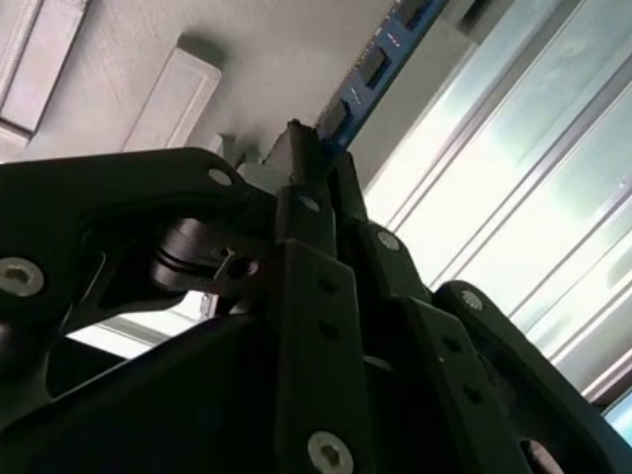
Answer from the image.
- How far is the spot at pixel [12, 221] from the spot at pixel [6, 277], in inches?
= 0.4
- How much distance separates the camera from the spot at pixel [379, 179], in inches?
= 9.6
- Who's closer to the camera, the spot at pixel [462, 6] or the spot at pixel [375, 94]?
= spot at pixel [375, 94]
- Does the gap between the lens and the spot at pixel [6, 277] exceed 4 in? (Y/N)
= N
